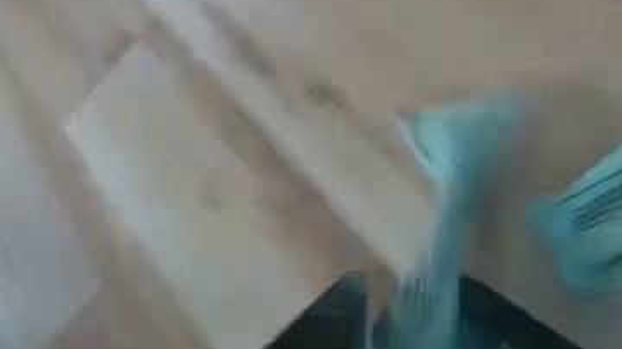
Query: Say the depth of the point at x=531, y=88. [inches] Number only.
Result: 4.5
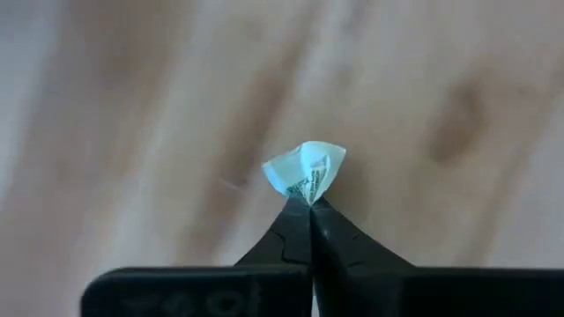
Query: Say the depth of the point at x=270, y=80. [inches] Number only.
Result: 4.2
